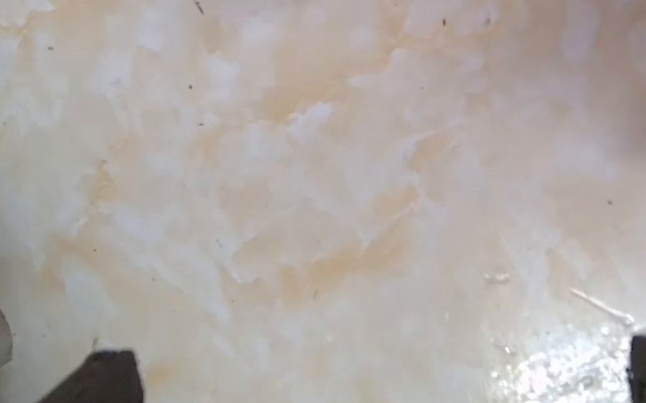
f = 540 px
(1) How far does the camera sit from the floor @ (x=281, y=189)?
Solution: 17.6 cm
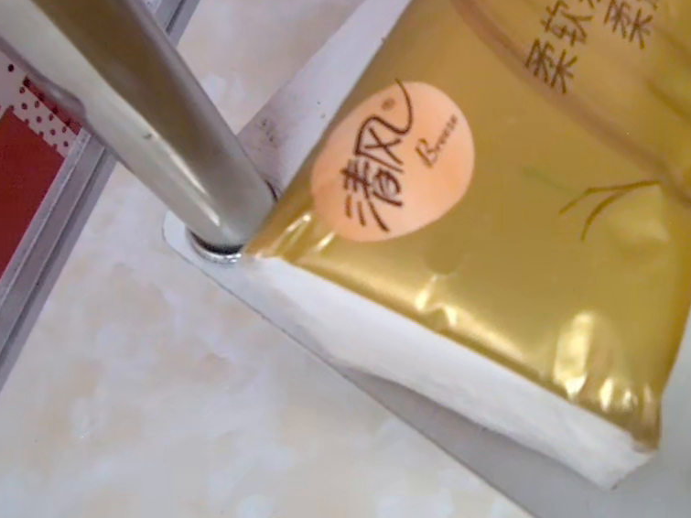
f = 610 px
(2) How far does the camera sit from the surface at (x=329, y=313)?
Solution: 12.6 cm
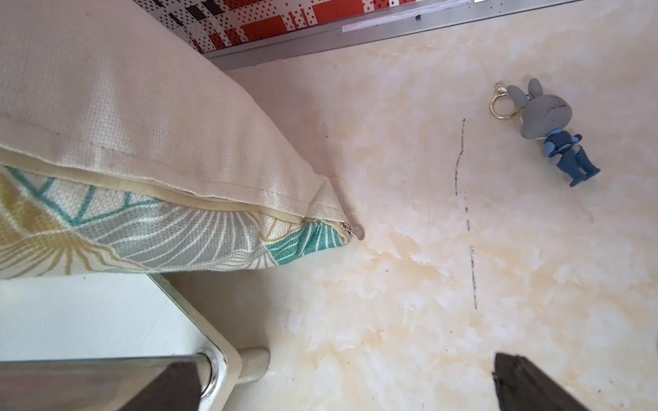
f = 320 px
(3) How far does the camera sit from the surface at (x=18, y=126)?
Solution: 12.7 cm
